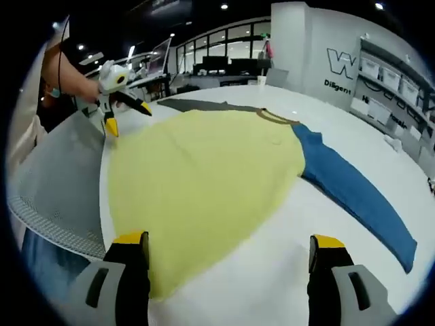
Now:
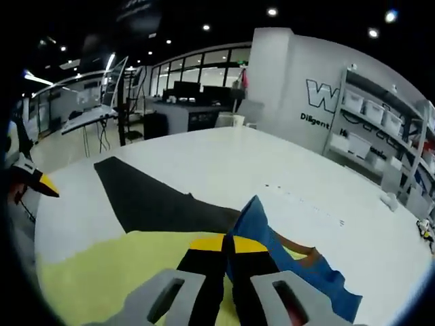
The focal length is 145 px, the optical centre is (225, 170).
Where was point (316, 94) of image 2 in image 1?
[337, 62]
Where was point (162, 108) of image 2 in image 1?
[194, 81]
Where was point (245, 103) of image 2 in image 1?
[271, 71]
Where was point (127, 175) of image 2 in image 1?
[184, 101]
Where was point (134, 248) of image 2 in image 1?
[195, 114]
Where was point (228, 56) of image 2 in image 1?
[251, 30]
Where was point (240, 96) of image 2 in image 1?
[267, 65]
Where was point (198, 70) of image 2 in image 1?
[223, 45]
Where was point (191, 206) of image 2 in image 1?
[226, 105]
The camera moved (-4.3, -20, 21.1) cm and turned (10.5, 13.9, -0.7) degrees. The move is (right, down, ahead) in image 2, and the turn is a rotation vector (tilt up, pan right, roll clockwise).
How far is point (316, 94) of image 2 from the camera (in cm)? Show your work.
Same point in image 1: (337, 62)
Lens distortion: too large to triangulate
Estimated depth ~ 178.3 cm
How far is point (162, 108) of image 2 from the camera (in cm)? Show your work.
Same point in image 1: (194, 81)
Lens distortion: too large to triangulate
Estimated depth ~ 226.3 cm
